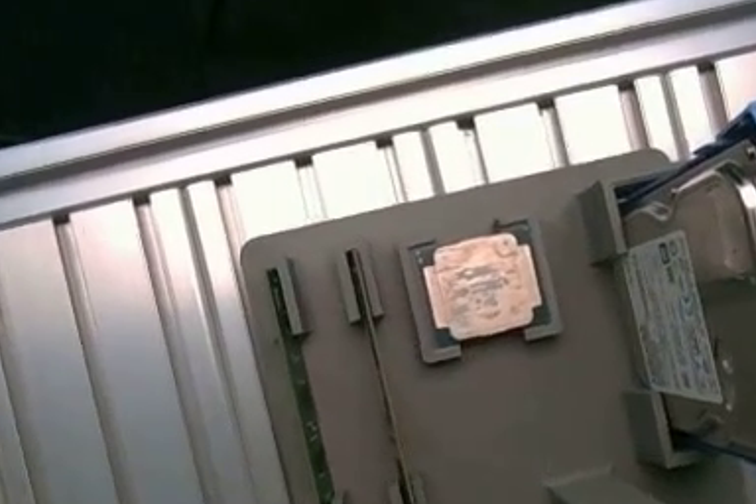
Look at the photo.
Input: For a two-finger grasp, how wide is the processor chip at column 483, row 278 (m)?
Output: About 0.050 m.
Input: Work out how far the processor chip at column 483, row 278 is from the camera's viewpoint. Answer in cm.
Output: About 35.0 cm.
